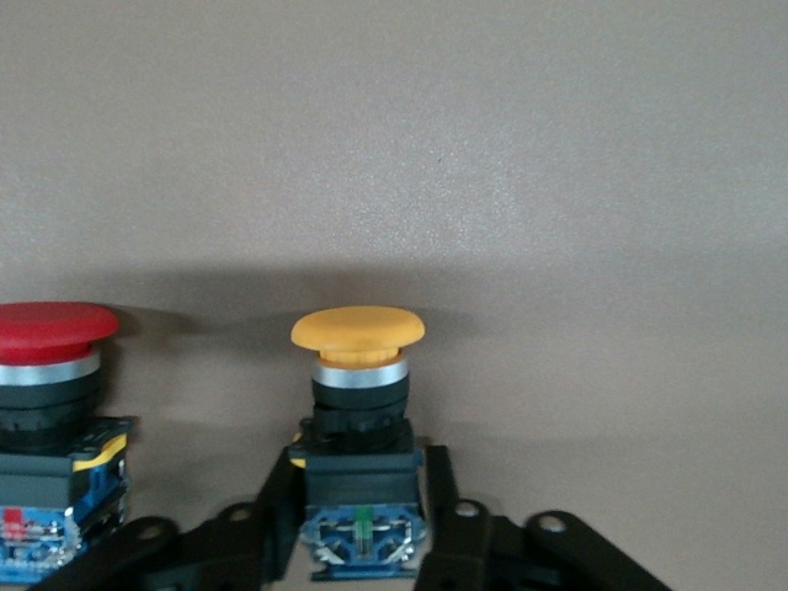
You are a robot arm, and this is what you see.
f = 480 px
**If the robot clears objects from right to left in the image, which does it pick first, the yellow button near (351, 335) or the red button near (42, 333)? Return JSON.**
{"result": "the yellow button"}

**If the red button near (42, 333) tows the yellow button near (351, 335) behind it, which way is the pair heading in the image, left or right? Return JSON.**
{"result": "left"}

